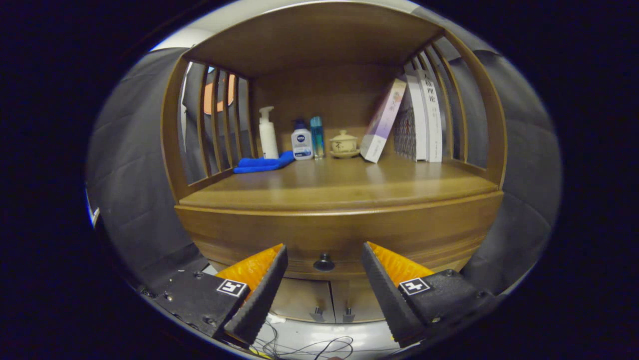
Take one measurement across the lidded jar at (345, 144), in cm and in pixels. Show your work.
True size ≈ 6.9 cm
Edge pixels: (331, 144), (357, 144)
Size in the image = 357 - 331 = 26 px
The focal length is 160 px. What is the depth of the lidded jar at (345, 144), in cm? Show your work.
Distance from the camera = focal length * true size / size in the image = 160 * 6.9 / 26 = 42.5 cm
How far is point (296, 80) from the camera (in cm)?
42.3
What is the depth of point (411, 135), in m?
0.330
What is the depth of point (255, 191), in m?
0.234
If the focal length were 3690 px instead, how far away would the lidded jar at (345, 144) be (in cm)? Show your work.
Distance from the camera = focal length * true size / size in the image = 3690 * 6.9 / 26 = 979.3 cm
